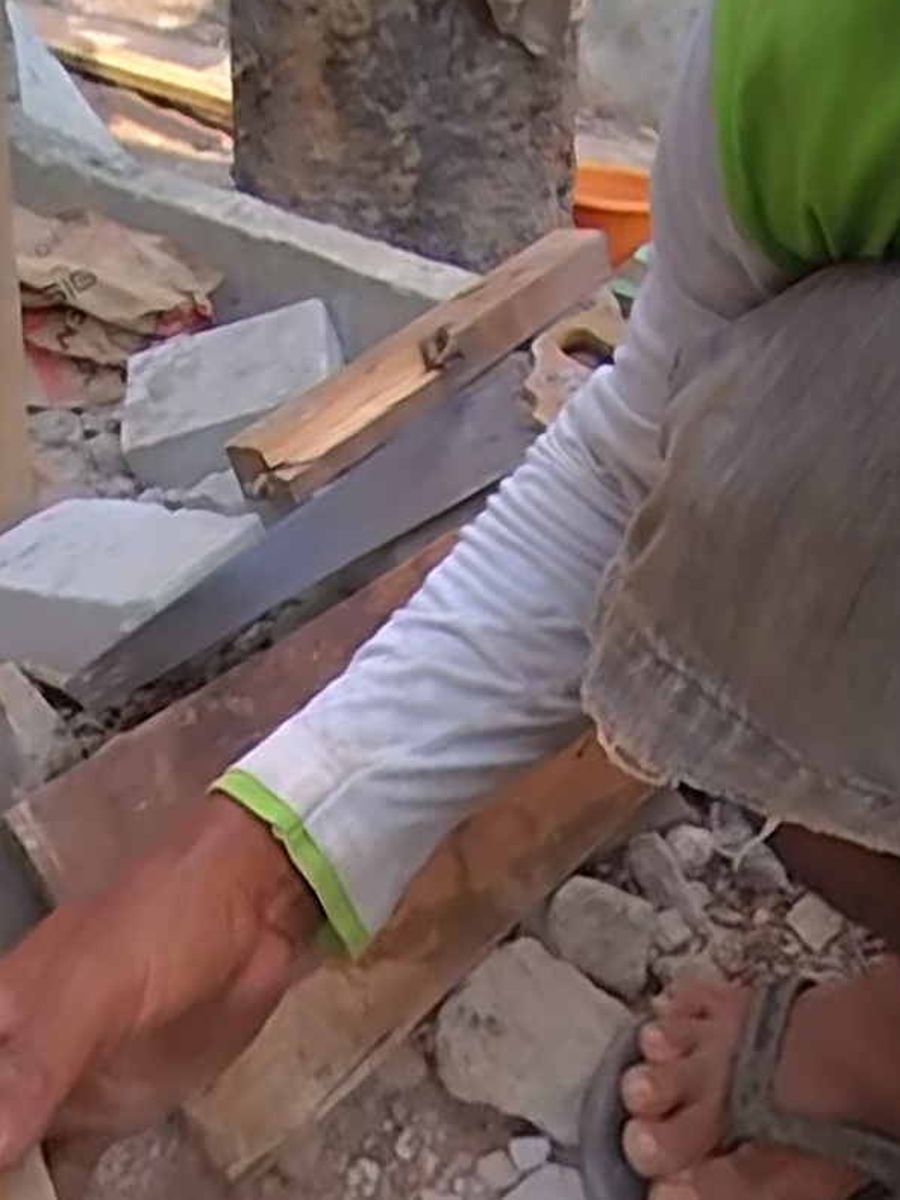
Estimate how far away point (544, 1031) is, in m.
0.52
